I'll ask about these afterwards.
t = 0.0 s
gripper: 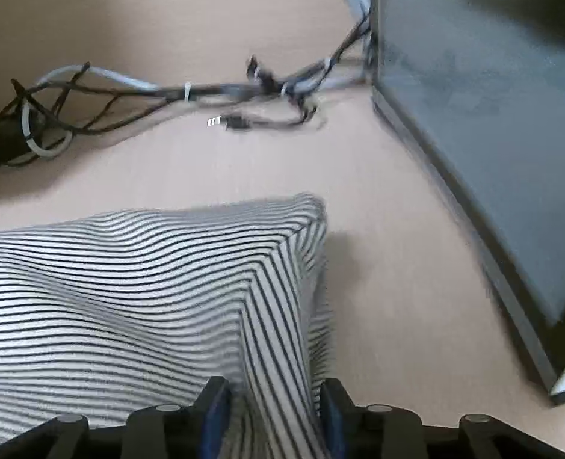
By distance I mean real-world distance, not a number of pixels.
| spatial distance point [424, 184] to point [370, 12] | 19.0 centimeters. |
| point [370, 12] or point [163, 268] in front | Point [163, 268]. |
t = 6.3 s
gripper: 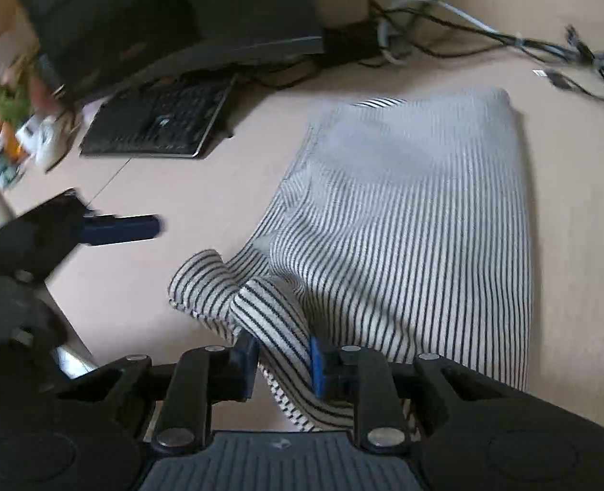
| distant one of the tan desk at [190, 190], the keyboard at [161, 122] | The keyboard. |
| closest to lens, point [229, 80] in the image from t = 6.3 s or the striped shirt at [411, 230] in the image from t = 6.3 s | The striped shirt at [411, 230] in the image from t = 6.3 s. |
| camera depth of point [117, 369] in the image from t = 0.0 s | 13.8 centimeters. |
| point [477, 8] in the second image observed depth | 34.3 centimeters. |
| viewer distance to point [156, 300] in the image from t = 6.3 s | 29.9 centimeters. |
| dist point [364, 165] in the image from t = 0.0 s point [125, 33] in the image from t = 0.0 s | 29.8 centimeters. |
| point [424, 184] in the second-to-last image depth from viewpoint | 33.3 centimeters. |
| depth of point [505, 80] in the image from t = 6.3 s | 32.1 centimeters. |
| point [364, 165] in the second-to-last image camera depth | 35.9 centimeters. |
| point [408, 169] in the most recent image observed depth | 24.2 centimeters. |
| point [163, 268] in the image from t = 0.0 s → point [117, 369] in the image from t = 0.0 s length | 4.1 centimeters. |
